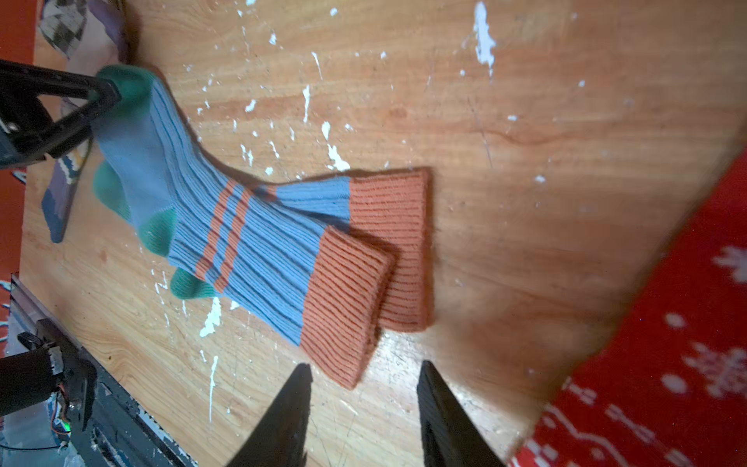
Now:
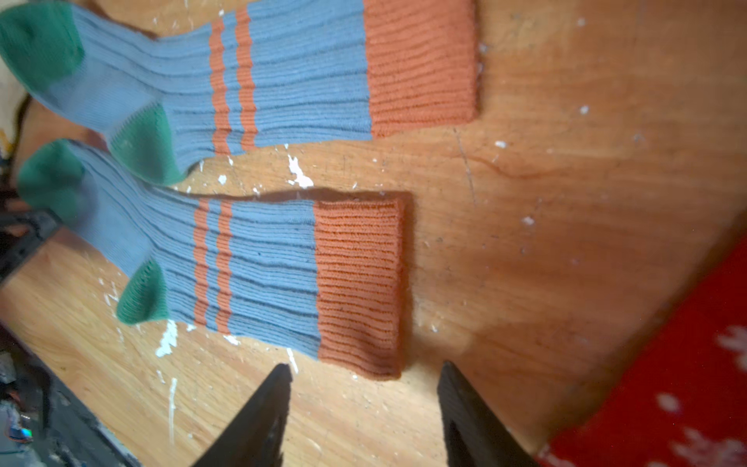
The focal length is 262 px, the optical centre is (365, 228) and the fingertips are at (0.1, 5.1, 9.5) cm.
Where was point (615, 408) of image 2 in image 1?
[629, 334]
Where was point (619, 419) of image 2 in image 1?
[633, 343]
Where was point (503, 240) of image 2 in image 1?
[518, 198]
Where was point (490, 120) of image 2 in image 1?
[501, 99]
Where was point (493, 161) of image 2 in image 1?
[507, 132]
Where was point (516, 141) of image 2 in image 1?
[525, 114]
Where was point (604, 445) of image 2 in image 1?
[621, 367]
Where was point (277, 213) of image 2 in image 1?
[317, 189]
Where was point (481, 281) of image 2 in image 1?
[500, 236]
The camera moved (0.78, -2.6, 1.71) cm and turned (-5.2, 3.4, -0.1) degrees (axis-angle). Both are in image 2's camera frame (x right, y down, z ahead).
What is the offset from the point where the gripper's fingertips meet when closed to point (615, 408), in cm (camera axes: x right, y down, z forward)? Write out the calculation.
Match in image 1: (629, 334)
Lens distortion: small
Corrected for the turn = (629, 334) rotated by (5.2, -3.4, 0.1) degrees = (592, 303)
Parallax in y = 303 - 408 = -105 px
Pixels from centre = 303 - 228 = 75 px
Depth = (focal length · move down - pixels from centre · move ahead) / parallax = (262 · (-2.6) - 75 · 1.71) / (-105) = (-681.2 - 128.25) / (-105) = -809.45 / (-105) = 7.7 cm
Right of the camera ≈ 7.4 cm
Down from the camera ≈ 4.9 cm
From the fingertips = (right, down, depth) - fingertips = (7.4, 4.9, 7.7) - (0.1, 5.1, 9.5) = (7.3, -0.2, -1.8) cm
Between the fingers? no
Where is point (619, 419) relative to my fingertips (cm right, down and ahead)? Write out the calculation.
Match in image 1: (633, 343)
Lens distortion: small
Corrected for the turn = (633, 343) rotated by (5.2, -3.4, 0.1) degrees = (595, 311)
Parallax in y = 311 - 419 = -108 px
Pixels from centre = 311 - 228 = 83 px
Depth = (focal length · move down - pixels from centre · move ahead) / parallax = (262 · (-2.6) - 83 · 1.71) / (-108) = (-681.2 - 141.93) / (-108) = -823.13 / (-108) = 7.6 cm
Right of the camera ≈ 7.4 cm
Down from the camera ≈ 5.2 cm
From the fingertips = (right, down, depth) - fingertips = (7.4, 5.2, 7.6) - (0.1, 5.1, 9.5) = (7.3, 0.1, -1.9) cm
Between the fingers? no
